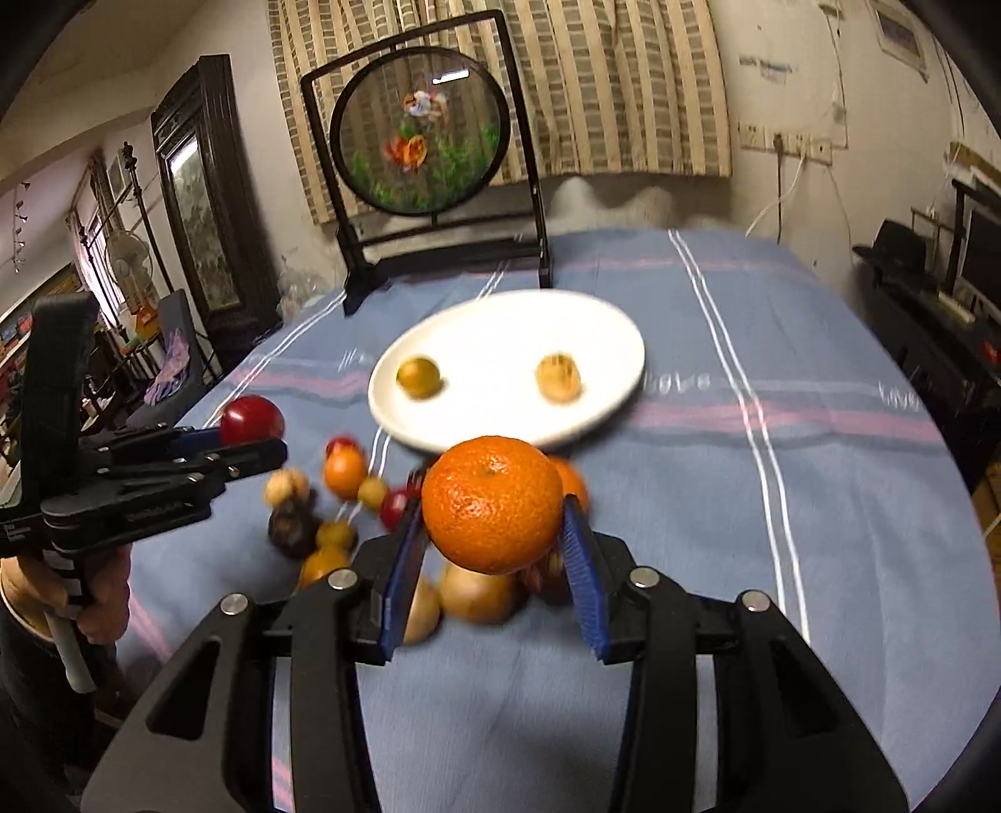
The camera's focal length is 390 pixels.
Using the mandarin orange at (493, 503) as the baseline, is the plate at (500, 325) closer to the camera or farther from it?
Farther.
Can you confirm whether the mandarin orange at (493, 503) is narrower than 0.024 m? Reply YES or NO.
NO.
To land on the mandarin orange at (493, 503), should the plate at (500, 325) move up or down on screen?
Down.
